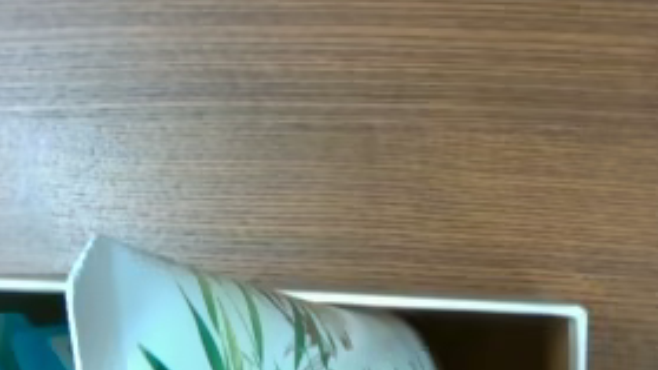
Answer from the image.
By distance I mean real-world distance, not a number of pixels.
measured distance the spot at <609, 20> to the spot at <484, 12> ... 4.6 cm
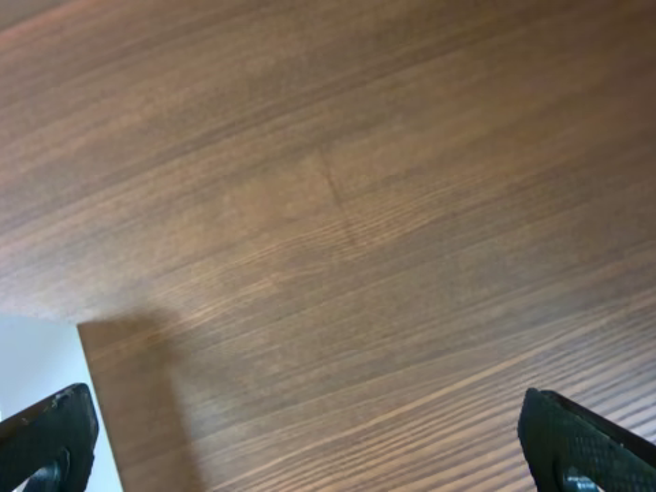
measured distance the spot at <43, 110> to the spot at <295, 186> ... 27.2 cm
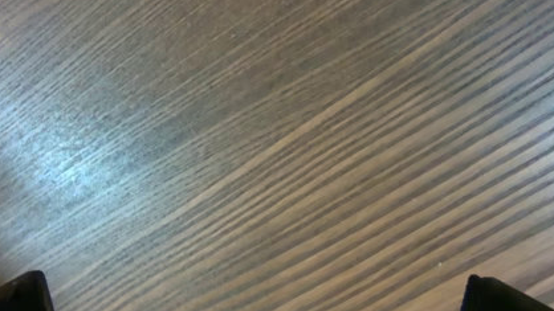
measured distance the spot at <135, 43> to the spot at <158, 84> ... 2.3 cm
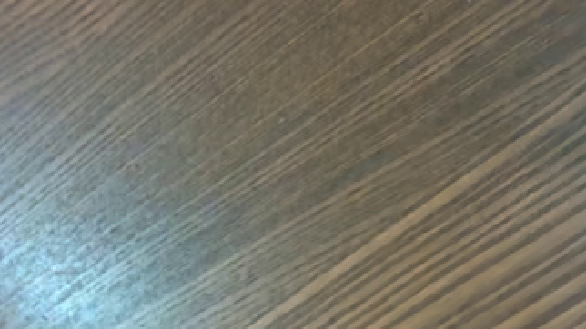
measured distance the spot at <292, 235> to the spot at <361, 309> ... 3.8 cm
